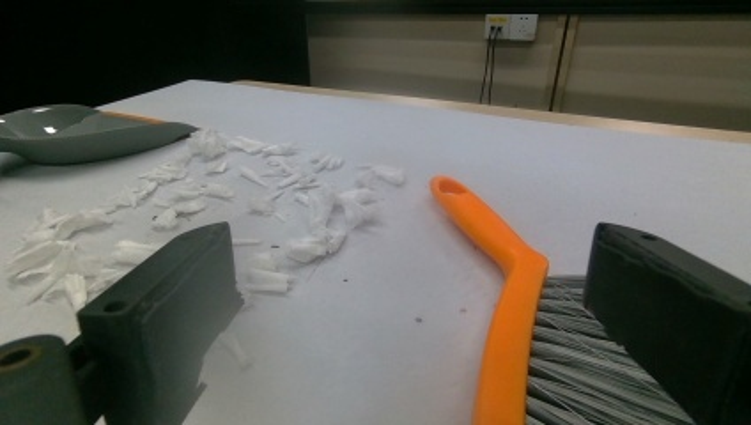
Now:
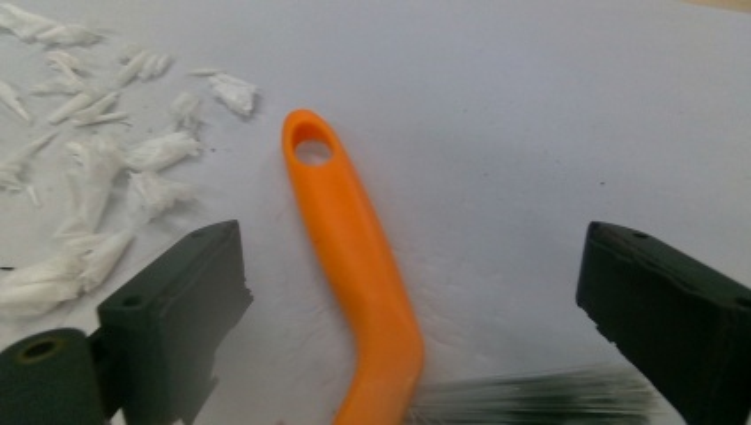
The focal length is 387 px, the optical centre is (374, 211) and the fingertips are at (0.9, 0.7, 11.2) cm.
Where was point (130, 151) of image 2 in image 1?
[338, 194]
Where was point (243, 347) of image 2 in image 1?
[431, 280]
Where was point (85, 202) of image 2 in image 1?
[320, 214]
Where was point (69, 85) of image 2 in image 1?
[287, 171]
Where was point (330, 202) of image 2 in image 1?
[471, 210]
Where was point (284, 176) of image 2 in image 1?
[434, 206]
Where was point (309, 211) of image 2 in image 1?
[458, 216]
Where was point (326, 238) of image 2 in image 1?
[472, 226]
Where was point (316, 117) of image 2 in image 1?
[449, 178]
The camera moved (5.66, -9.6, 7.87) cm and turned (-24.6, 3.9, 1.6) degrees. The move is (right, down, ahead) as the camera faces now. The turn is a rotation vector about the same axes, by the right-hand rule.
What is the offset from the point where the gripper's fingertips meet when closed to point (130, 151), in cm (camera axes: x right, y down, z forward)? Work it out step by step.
Same point in image 1: (338, 194)
Lens distortion: small
Corrected for the turn = (338, 194) rotated by (24.6, -3.9, -1.6) degrees = (302, 13)
Shift in x = 302 - 130 = 172 px
Pixels from centre = 302 - 374 = -72 px
Depth = (focal length * move right - pixels from centre * move ahead) / shift = (387 * 5.66 - (-72) * 7.87) / 172 = (2190.42 - (-566.64)) / 172 = 2757.06 / 172 = 16.0 cm
Right of the camera = (x - centre x) * depth / focal length = (130 - 374) * 16.0 / 387 = -10.1 cm
Down from the camera = (y - centre y) * depth / focal length = (151 - 211) * 16.0 / 387 = -2.5 cm
Offset = (right, down, depth) - fingertips = (-10.1, -2.5, 16.0) - (0.9, 0.7, 11.2) = (-11.0, -3.2, 4.8) cm
Would the fingertips close on that exact spot? no
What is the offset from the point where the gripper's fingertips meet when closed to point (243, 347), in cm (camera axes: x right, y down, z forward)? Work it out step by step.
Same point in image 1: (431, 280)
Lens distortion: small
Corrected for the turn = (431, 280) rotated by (24.6, -3.9, -1.6) degrees = (404, 110)
Shift in y = 110 - 347 = -237 px
Pixels from centre = 110 - 211 = -101 px
Depth = (focal length * move down - pixels from centre * move ahead) / shift = (387 * (-9.6) - (-101) * 7.87) / (-237) = (-3715.2 - (-794.87)) / (-237) = -2920.33 / (-237) = 12.3 cm
Right of the camera = (x - centre x) * depth / focal length = (243 - 374) * 12.3 / 387 = -4.2 cm
Down from the camera = (y - centre y) * depth / focal length = (347 - 211) * 12.3 / 387 = 4.3 cm
Offset = (right, down, depth) - fingertips = (-4.2, 4.3, 12.3) - (0.9, 0.7, 11.2) = (-5.1, 3.6, 1.1) cm
Would the fingertips close on that exact spot? no
